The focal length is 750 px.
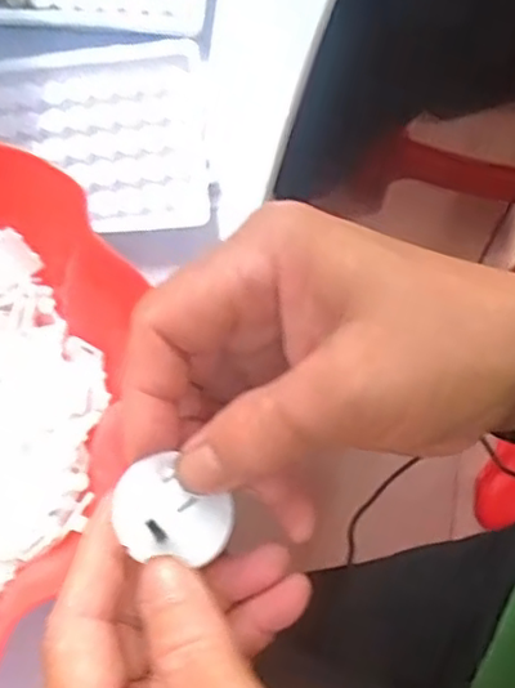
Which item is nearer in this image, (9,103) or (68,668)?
(68,668)

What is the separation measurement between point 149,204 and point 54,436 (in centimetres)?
11.6

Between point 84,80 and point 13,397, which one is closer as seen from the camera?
point 13,397

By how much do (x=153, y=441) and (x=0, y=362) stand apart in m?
0.15

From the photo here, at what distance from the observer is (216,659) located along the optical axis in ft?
0.56

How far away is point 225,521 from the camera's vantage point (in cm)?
21.1

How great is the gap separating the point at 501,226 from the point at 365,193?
0.649 ft

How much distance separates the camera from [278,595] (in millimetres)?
217

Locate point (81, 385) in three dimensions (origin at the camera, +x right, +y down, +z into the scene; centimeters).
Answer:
(-7.3, 2.0, 32.0)

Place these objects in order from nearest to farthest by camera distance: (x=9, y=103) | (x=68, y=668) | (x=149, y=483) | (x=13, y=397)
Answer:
(x=68, y=668), (x=149, y=483), (x=13, y=397), (x=9, y=103)

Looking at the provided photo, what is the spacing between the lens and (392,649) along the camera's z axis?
16.80 inches

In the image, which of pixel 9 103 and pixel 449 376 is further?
pixel 9 103

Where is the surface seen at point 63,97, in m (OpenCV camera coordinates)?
(-0.091, -0.112, 0.390)

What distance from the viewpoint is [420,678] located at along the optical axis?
0.42 metres

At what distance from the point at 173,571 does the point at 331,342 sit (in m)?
0.07

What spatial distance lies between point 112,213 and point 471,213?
2.675ft

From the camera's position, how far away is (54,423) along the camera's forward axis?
0.32 meters

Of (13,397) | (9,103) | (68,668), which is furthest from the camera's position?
(9,103)

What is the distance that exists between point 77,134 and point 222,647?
0.911ft

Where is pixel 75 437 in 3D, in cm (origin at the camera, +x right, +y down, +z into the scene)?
(-7.4, 4.0, 31.0)

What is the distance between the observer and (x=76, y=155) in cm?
37.8

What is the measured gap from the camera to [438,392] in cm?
18.5

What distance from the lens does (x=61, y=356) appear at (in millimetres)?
330
